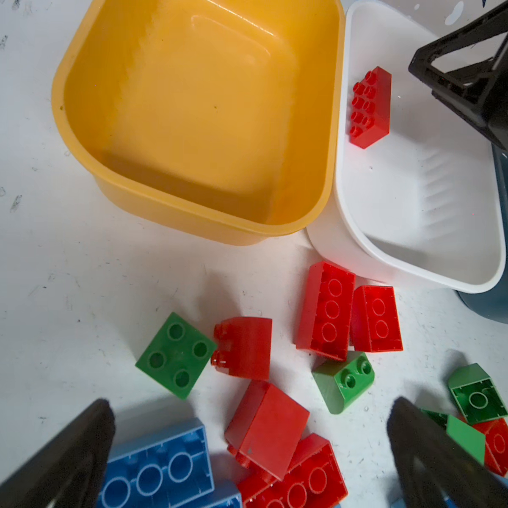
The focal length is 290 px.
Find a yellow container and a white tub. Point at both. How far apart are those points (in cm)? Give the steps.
Yellow container: pixel (195, 98), depth ≈ 24.4 cm
White tub: pixel (407, 225), depth ≈ 29.0 cm
Gap across the image ≈ 22.9 cm
Depth gap = 29.0 − 24.4 = 4.6 cm
Straight-line distance = √(gap across the image² + depth gap²) = √(22.9² + 4.6²) = 23.4 cm
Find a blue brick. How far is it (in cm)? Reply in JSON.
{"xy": [158, 468], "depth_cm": 15.0}
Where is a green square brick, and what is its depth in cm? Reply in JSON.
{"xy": [477, 399], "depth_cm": 24.3}
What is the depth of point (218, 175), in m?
0.23
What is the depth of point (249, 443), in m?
0.16
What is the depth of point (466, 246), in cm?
25.4
